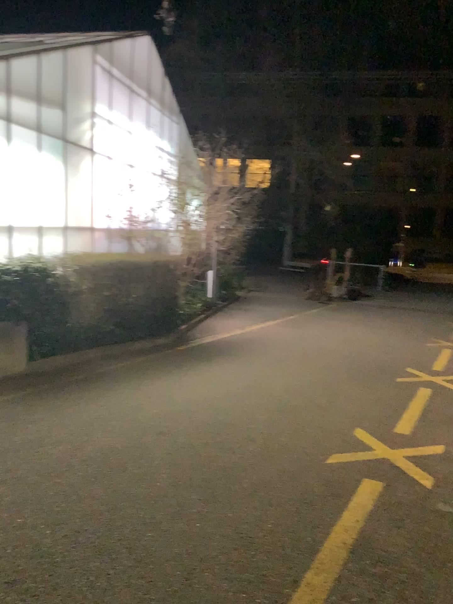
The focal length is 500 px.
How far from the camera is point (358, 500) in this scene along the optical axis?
3441 mm

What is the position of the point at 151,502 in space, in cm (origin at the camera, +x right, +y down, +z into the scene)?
(-50, 138, 333)

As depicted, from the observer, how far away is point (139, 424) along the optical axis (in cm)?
470

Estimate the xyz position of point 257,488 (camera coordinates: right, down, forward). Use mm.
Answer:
(225, 1376, 3570)

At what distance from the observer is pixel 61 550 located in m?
2.78

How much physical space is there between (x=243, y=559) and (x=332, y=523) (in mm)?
688

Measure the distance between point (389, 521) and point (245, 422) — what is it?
1.86 meters

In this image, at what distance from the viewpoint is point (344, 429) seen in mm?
4664

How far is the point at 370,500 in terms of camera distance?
11.3ft

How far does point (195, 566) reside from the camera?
2.69 meters

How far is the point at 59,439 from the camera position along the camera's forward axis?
14.0 feet

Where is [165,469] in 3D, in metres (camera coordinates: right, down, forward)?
(-0.46, 1.33, 3.83)

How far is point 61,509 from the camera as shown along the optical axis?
3184 millimetres

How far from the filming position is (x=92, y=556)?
2729 millimetres
